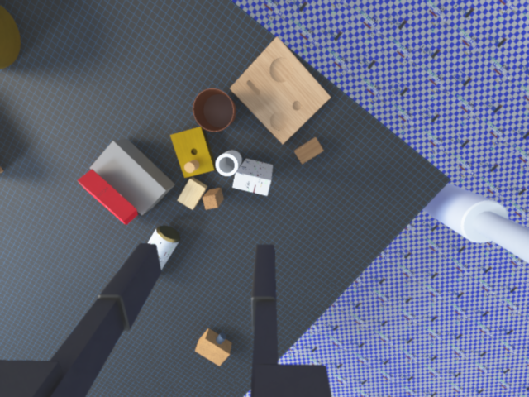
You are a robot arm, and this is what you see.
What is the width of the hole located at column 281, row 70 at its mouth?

4 centimetres

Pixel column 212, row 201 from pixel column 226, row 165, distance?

8 centimetres

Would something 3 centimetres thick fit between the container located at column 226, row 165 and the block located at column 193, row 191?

yes

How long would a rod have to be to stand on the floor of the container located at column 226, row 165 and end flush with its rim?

7 centimetres

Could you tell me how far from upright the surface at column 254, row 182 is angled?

90°

